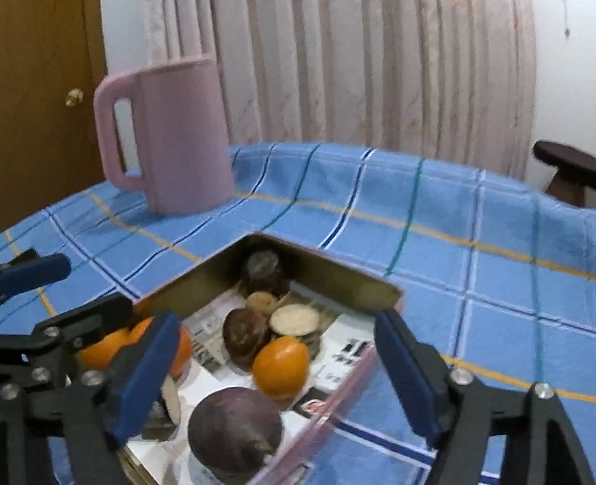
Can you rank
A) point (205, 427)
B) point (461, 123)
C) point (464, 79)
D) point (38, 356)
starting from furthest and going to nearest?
point (461, 123), point (464, 79), point (205, 427), point (38, 356)

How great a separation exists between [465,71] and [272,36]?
111.8 cm

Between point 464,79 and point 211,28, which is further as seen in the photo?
point 464,79

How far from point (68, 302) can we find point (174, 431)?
0.195 m

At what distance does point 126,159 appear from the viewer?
990mm

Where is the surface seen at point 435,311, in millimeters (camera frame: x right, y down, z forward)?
(117, 58, 244)

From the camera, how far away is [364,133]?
127.0 centimetres

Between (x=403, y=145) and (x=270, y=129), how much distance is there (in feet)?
2.102

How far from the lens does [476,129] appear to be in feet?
5.247

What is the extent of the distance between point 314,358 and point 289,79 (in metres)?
1.014

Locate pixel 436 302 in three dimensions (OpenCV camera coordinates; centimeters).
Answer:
(12.1, 5.2, 25.2)

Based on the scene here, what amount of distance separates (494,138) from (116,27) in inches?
84.11

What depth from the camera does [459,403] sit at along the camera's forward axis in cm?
6.7

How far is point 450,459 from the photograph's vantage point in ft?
0.162

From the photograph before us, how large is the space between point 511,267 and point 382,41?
1195 mm

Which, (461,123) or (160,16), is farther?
(461,123)

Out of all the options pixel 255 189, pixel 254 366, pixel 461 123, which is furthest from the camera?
pixel 461 123

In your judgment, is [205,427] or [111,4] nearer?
[205,427]

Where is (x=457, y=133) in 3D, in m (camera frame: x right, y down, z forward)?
(0.901, -0.592, 1.518)

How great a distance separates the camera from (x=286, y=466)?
0.123 metres

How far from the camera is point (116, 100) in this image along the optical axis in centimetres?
32.3

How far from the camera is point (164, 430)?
16.0cm

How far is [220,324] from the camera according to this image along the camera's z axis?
9.58 inches
